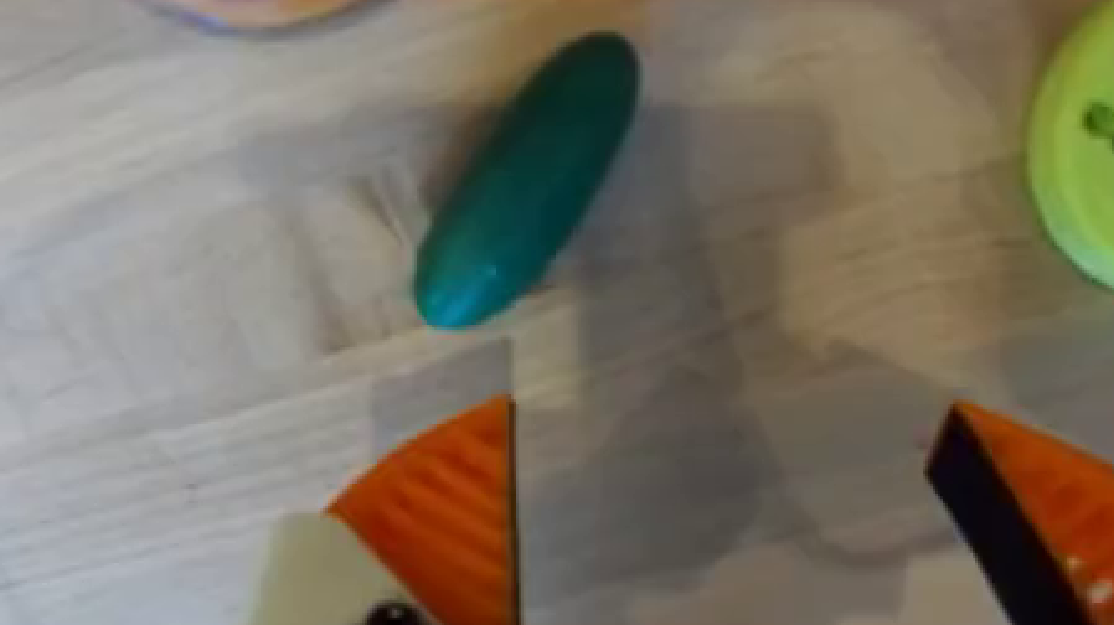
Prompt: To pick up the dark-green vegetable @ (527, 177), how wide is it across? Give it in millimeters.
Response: 36

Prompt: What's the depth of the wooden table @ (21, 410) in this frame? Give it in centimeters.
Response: 27.1

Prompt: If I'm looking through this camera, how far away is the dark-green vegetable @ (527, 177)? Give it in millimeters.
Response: 243

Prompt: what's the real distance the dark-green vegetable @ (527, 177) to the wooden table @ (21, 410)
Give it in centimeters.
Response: 16.6

